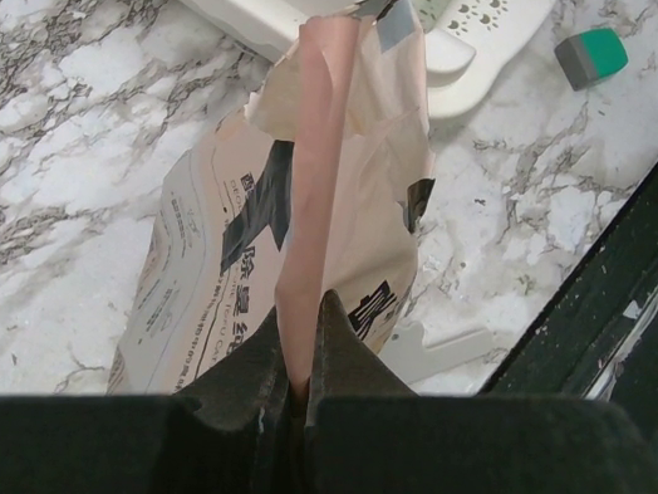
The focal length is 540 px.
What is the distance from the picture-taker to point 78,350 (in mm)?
350

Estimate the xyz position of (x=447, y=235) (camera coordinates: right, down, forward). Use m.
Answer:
(0.091, -0.009, 0.417)

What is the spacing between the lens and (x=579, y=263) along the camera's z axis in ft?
1.437

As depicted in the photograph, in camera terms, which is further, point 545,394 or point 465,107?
point 545,394

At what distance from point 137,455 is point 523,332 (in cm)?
41.8

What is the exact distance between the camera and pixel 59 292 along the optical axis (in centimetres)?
35.4

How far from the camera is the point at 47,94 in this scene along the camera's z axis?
0.373m

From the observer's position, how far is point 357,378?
0.086 m

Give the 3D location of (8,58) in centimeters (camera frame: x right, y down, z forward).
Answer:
(-22.1, -13.0, 37.2)

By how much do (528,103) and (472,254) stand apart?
0.470 feet

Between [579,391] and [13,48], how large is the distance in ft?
1.586

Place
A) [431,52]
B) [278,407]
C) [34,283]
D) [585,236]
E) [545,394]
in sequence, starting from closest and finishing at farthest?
1. [278,407]
2. [431,52]
3. [34,283]
4. [545,394]
5. [585,236]

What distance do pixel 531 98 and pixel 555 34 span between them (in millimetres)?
71

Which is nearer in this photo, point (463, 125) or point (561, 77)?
point (463, 125)

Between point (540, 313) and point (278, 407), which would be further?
point (540, 313)

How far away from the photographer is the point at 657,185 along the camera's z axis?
18.35 inches

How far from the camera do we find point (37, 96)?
37.2 cm

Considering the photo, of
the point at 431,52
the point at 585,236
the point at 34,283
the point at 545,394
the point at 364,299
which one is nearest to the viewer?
the point at 364,299

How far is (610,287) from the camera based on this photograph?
1.440ft

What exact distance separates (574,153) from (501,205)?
3.41 inches

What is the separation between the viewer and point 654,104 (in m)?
0.481

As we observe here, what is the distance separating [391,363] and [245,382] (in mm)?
314

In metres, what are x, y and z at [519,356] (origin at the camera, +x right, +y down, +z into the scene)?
(0.144, 0.083, 0.412)
